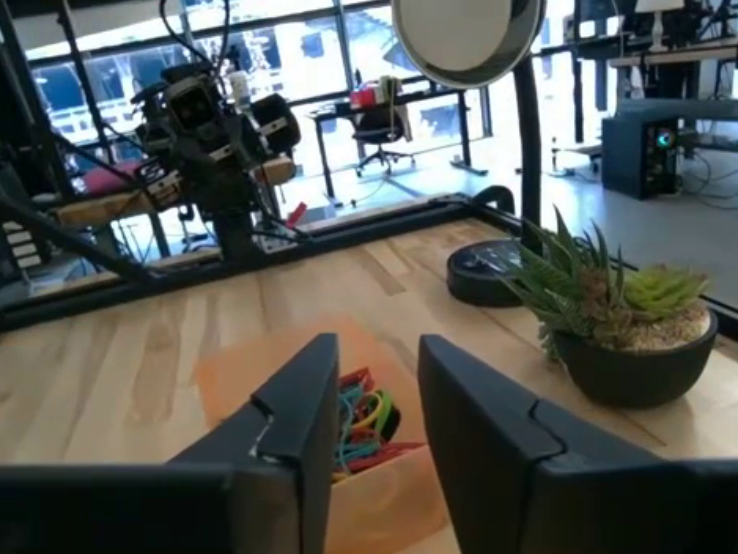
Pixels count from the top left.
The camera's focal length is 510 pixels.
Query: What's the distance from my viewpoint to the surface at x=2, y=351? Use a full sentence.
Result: In this image, the depth of the surface at x=2, y=351 is roughly 0.62 meters.
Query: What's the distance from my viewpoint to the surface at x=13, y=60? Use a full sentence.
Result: In this image, the depth of the surface at x=13, y=60 is roughly 2.05 meters.
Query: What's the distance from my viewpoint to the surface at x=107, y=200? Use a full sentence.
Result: In this image, the depth of the surface at x=107, y=200 is roughly 1.60 meters.
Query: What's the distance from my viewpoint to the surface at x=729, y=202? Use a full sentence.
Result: In this image, the depth of the surface at x=729, y=202 is roughly 3.06 meters.
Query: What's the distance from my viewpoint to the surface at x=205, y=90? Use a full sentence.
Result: In this image, the depth of the surface at x=205, y=90 is roughly 0.55 meters.
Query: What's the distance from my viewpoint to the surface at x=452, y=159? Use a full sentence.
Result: In this image, the depth of the surface at x=452, y=159 is roughly 4.93 meters.
